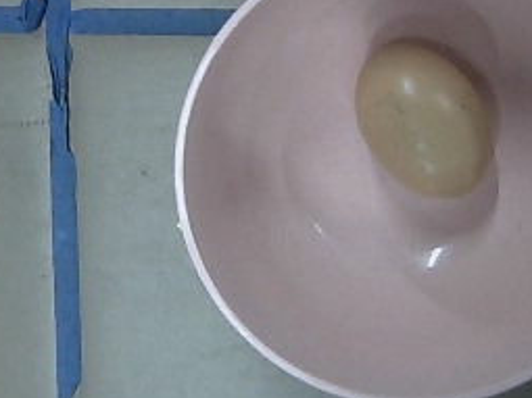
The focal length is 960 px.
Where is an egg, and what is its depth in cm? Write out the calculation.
Pixel: (424, 113)
Edge pixels: (424, 44), (424, 192)
Apparent size = 192 - 44 = 148 px
True size ≈ 5.1 cm
Distance = focal length * true size / apparent size = 960 * 5.1 / 148 = 33.1 cm
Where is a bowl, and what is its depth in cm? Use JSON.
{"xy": [391, 294], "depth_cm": 35.5}
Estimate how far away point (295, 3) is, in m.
0.305
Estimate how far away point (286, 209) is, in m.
0.354
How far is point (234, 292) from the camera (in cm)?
31.2
